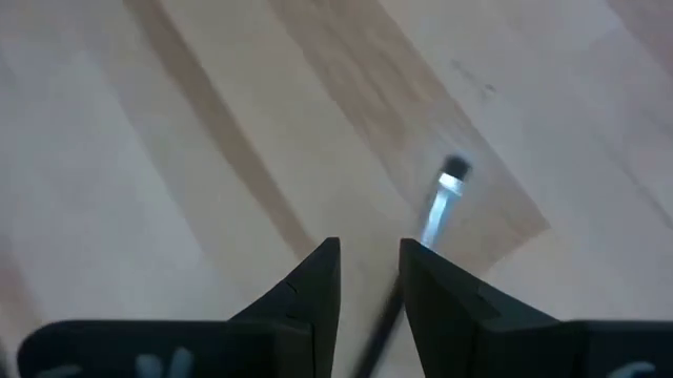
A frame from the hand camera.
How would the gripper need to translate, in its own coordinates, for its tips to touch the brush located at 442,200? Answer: Estimate: 0.034 m to the right, 0.000 m up and 0.040 m forward.
